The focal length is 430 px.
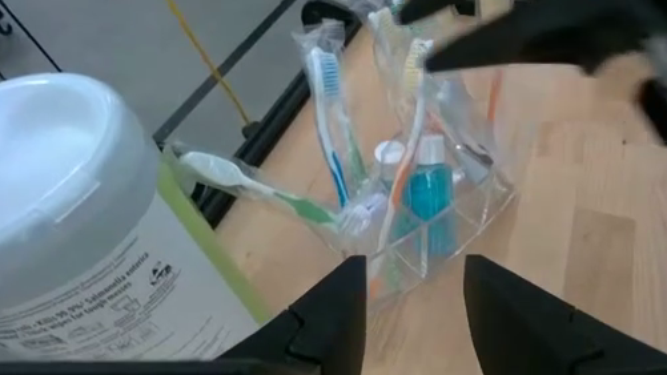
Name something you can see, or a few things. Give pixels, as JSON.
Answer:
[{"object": "teal tube", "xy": [429, 190]}]

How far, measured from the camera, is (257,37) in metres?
2.240

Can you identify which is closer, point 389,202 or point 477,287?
point 477,287

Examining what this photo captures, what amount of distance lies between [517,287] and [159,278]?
0.170 metres

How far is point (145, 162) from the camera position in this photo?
0.190m

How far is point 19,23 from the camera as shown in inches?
104.83

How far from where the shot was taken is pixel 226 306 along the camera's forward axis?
10.22 inches

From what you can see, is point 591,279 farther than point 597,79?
No

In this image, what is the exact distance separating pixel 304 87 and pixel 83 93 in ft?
1.060

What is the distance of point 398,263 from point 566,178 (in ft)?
0.602

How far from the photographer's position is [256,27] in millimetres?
2311

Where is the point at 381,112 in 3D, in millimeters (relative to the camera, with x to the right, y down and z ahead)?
(53, -82, 471)

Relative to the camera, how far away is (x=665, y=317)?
11.17 inches

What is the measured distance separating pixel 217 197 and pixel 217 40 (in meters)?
2.088

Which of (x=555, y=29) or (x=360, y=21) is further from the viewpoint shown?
(x=360, y=21)

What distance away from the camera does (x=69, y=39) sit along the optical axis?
253.4 centimetres

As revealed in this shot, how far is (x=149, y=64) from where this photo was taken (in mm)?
2241

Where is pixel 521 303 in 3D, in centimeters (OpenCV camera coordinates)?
(3.4, 2.1, 7.4)
